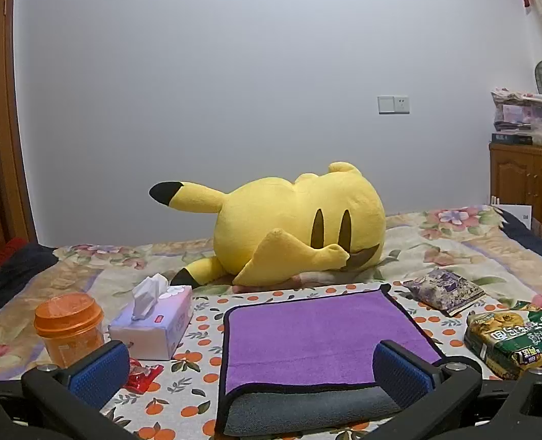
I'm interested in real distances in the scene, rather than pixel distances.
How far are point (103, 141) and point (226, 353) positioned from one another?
161.5 cm

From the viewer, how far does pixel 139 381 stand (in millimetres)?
434

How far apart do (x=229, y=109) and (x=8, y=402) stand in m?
1.820

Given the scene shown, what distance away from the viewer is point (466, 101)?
1.824 m

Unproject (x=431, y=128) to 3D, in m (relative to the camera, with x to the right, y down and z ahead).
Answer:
(0.848, -0.498, 1.853)

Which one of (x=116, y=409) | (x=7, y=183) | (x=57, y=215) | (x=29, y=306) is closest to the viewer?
(x=116, y=409)

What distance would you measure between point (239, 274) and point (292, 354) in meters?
0.315

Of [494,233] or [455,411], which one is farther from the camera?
[494,233]

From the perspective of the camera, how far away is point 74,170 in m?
1.799

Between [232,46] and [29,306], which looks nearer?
[29,306]

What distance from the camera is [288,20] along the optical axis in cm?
171.4

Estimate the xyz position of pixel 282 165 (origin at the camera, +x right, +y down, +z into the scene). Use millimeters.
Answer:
(60, -268, 1862)

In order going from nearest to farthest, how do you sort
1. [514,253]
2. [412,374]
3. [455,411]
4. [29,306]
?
[455,411] < [412,374] < [29,306] < [514,253]

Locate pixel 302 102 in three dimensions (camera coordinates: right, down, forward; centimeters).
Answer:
(15.6, -57.9, 180.5)

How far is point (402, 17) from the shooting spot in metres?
1.727

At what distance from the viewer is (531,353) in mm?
366

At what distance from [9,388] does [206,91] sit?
1.836m

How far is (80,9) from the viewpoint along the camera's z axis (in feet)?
5.303

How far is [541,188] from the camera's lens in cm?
145.5

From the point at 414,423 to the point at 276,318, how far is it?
0.551m

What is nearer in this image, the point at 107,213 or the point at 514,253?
the point at 514,253

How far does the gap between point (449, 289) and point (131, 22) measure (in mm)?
1856

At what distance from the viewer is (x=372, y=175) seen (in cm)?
189.2
